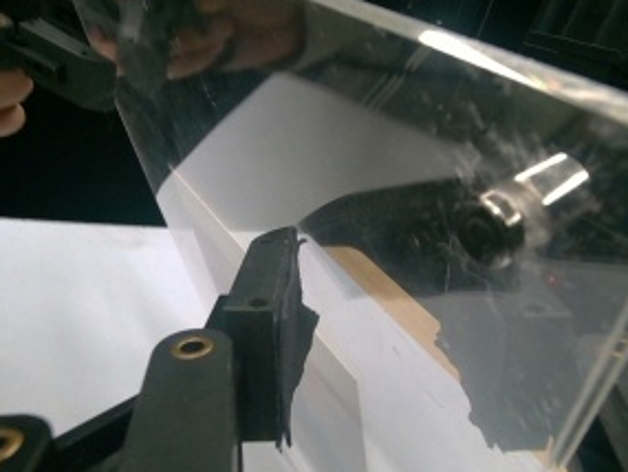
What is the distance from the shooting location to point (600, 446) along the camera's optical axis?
0.207ft

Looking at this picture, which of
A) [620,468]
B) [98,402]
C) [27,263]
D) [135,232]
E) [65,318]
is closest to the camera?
[620,468]

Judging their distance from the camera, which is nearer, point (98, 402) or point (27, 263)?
point (98, 402)

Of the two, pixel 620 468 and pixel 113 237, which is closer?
pixel 620 468

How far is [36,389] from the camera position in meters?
0.34

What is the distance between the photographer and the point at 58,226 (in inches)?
20.61

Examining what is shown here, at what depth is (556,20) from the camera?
1.99 m

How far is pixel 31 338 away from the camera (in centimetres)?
37.8

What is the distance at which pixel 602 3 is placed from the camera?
1918 millimetres

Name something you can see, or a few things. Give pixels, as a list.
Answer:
- panel (366, 190)

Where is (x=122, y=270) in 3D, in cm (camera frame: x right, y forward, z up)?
(-19.3, 49.4, -3.4)

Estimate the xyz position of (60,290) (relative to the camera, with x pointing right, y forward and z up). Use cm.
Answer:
(-22.5, 43.6, -4.8)

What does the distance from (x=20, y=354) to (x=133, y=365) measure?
0.257ft

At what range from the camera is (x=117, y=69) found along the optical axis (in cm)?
19.5

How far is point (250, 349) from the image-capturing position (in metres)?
0.08

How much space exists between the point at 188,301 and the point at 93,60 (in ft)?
1.05

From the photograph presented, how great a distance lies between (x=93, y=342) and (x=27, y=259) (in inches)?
4.99
